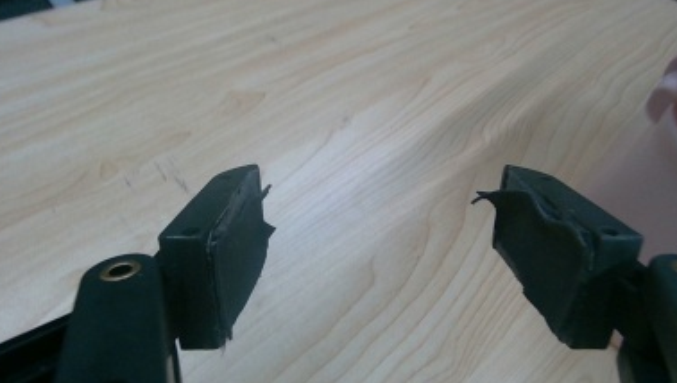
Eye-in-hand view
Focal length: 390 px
the spot at column 328, row 133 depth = 293 mm
the spot at column 208, row 247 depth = 73 mm
the spot at column 88, row 260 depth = 218 mm
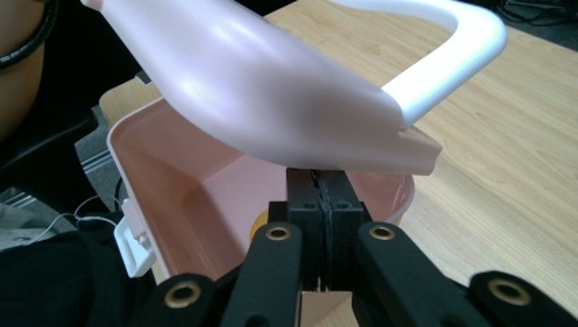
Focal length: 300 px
the spot at column 282, row 214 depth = 88 mm
the spot at column 543, row 42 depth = 417 mm
the spot at column 92, row 259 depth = 300 mm
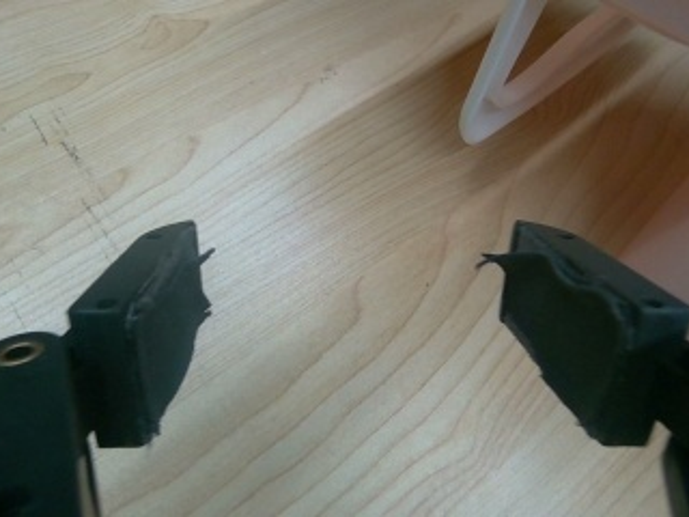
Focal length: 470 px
the spot at column 82, row 147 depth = 189 mm
the spot at column 261, row 102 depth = 219 mm
the spot at column 328, row 283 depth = 186 mm
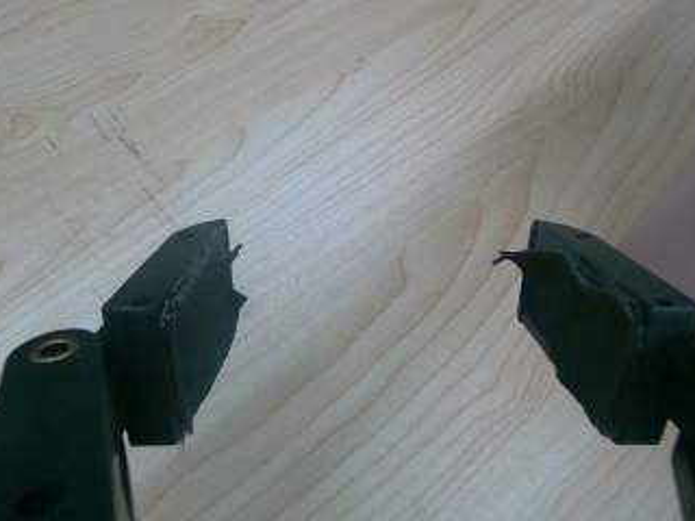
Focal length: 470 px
the spot at column 661, row 37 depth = 305 mm
the spot at column 452, row 500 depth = 168 mm
the spot at column 124, row 383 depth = 74 mm
